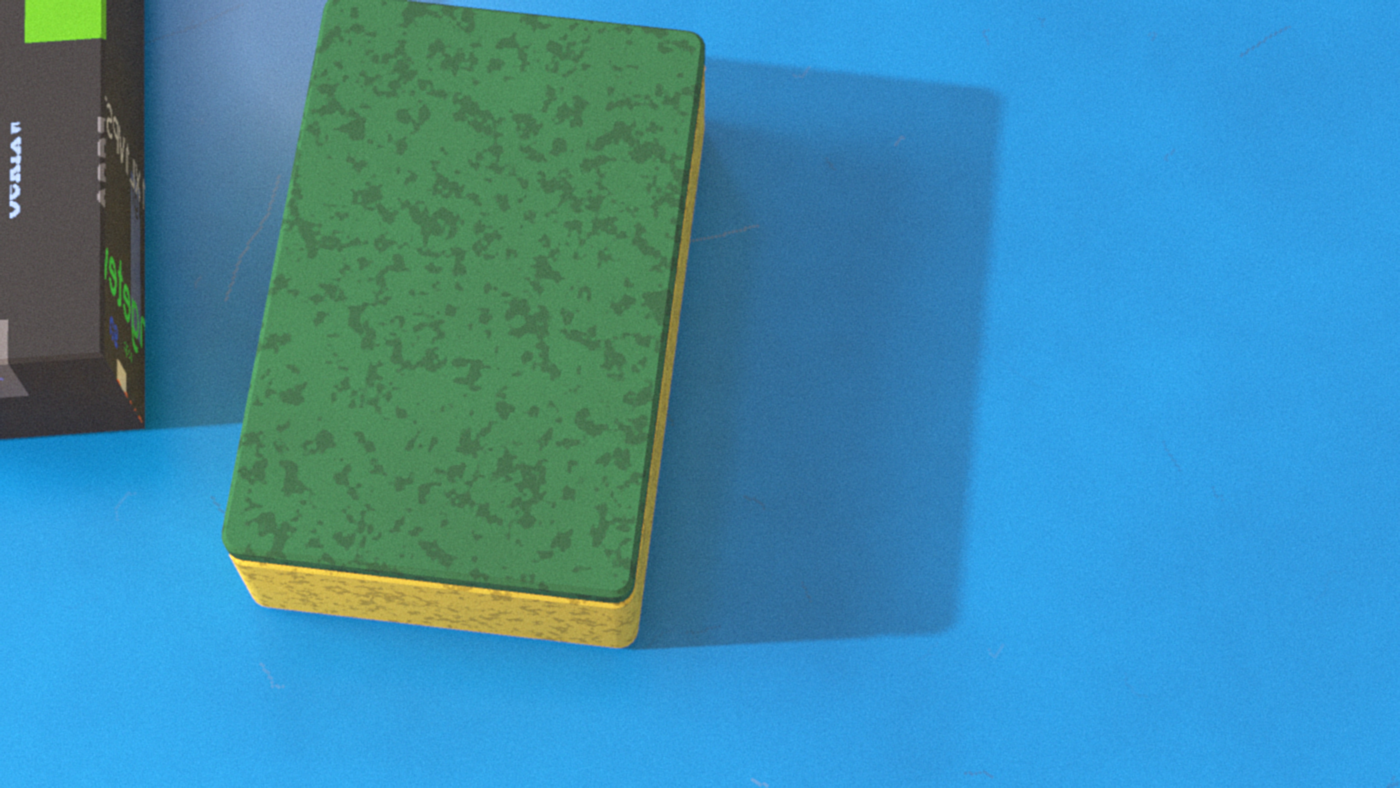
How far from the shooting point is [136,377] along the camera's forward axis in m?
0.500

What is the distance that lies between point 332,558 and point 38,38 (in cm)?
11.9

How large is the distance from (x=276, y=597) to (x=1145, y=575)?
0.542ft

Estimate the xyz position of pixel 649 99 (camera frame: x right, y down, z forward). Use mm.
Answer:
(-10, -56, 491)

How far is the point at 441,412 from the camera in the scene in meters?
0.468

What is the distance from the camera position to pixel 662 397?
483mm

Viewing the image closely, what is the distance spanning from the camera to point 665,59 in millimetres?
494

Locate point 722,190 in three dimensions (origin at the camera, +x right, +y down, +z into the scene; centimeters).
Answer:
(0.5, -4.1, 52.5)

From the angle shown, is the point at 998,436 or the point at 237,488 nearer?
the point at 237,488

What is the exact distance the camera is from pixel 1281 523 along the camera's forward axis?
1.641 feet

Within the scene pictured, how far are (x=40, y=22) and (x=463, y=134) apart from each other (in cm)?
8.4

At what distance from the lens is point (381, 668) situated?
48.9cm

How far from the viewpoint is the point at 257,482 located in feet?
1.521

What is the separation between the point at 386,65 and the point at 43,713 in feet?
0.454

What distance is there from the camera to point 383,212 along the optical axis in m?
0.483

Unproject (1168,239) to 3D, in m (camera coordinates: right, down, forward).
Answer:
(0.095, -0.031, 0.522)

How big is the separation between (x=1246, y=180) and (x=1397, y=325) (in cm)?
4.2

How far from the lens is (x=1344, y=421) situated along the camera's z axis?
508 mm

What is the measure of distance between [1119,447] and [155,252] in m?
0.196
